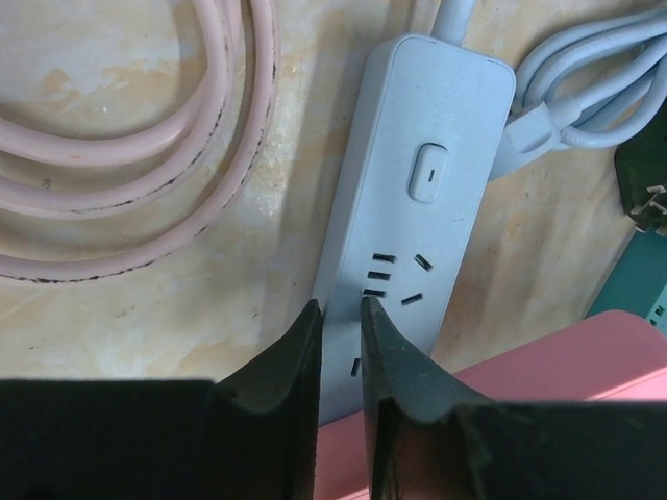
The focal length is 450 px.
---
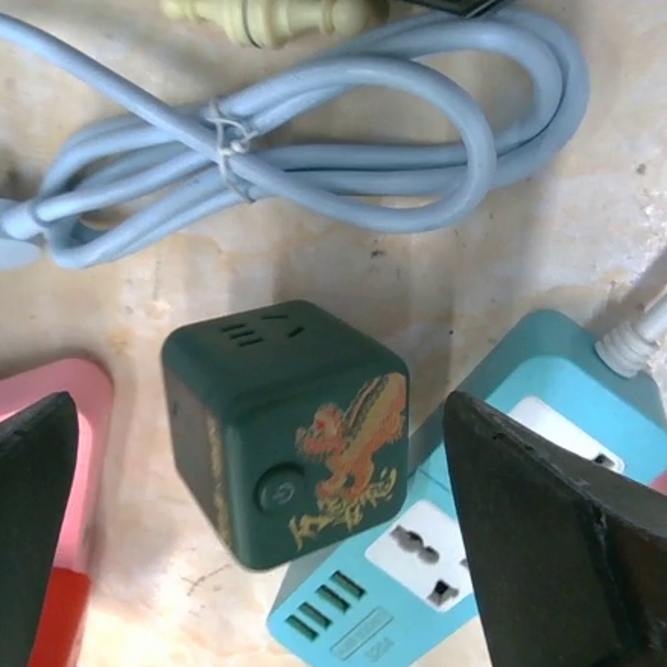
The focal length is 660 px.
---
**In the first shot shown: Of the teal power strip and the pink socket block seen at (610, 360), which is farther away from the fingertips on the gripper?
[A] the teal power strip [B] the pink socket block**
A

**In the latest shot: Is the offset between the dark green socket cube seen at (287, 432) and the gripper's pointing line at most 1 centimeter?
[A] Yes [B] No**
B

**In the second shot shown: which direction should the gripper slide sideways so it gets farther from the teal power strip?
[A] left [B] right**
A

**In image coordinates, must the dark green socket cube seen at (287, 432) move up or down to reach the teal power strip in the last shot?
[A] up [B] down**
B

